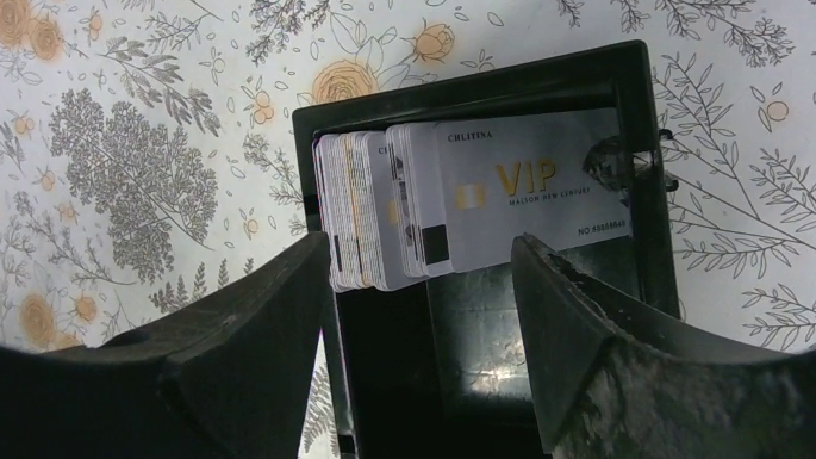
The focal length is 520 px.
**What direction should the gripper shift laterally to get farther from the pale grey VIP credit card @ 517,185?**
left

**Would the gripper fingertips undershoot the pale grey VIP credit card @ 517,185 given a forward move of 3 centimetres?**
yes

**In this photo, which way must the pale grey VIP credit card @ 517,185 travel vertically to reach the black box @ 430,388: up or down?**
down

